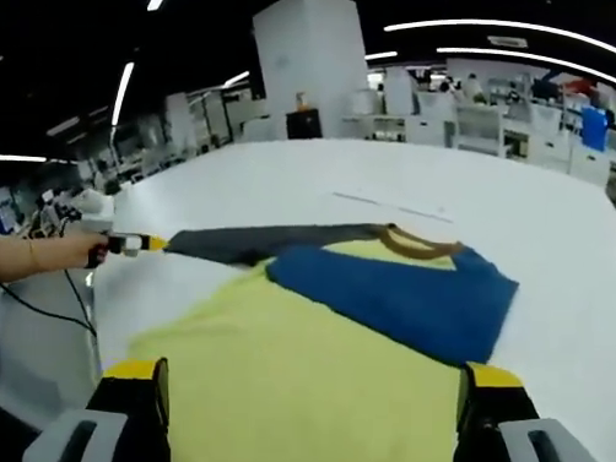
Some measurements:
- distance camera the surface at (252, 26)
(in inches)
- Somewhere near 108.7 inches.
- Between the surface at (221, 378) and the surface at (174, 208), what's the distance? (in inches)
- The distance is about 26.0 inches.
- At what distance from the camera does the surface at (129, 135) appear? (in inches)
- 159.6 inches or so.
